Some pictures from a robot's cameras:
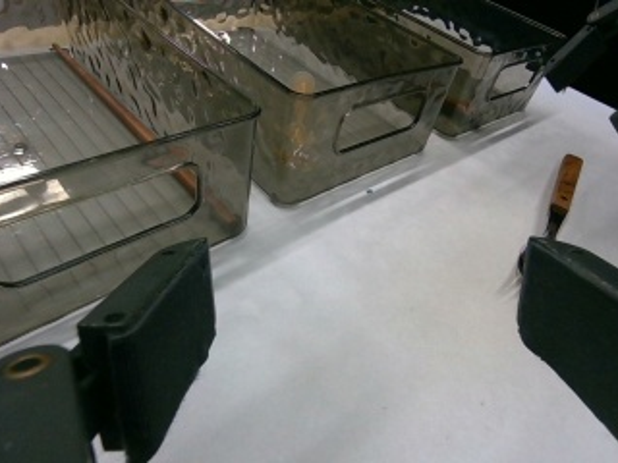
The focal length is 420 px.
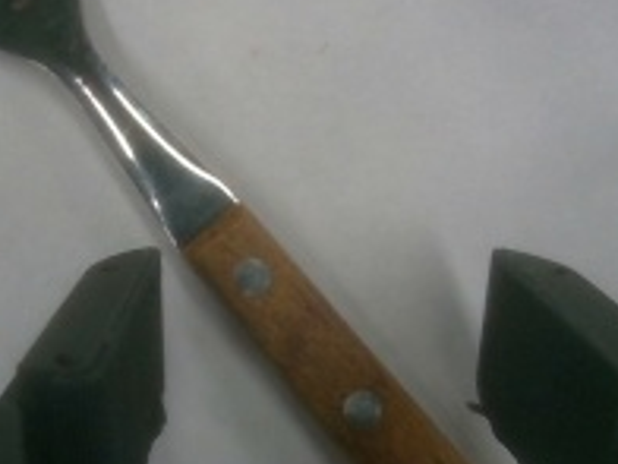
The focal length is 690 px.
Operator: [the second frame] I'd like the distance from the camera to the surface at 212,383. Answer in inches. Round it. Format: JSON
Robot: {"estimate_in": 5}
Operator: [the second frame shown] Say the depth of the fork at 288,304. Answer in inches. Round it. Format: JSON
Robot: {"estimate_in": 4}
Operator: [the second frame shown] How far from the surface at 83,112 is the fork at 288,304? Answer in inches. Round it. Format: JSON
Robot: {"estimate_in": 2}
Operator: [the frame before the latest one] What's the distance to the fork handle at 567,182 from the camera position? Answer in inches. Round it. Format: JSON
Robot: {"estimate_in": 13}
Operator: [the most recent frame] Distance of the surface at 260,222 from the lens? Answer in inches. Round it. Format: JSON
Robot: {"estimate_in": 4}
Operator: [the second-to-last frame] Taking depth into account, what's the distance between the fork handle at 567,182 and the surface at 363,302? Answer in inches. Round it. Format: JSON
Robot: {"estimate_in": 8}
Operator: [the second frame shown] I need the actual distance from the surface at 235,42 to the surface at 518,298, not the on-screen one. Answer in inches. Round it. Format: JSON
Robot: {"estimate_in": 3}
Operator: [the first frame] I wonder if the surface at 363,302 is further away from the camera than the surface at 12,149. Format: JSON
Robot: {"estimate": false}
